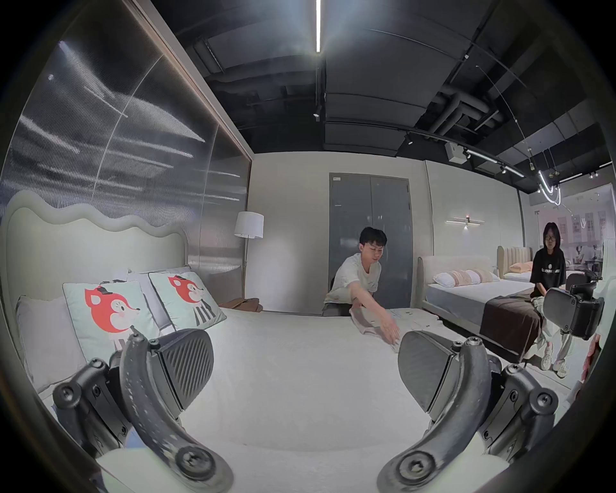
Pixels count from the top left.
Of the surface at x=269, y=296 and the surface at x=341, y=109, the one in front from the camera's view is the surface at x=341, y=109.
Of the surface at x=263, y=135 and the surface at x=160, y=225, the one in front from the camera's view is the surface at x=160, y=225.
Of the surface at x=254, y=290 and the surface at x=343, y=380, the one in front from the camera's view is the surface at x=343, y=380.
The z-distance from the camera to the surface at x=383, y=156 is 2.89 m.
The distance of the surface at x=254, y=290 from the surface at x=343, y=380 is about 2.52 m.
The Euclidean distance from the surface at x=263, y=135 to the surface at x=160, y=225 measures 2.78 m.
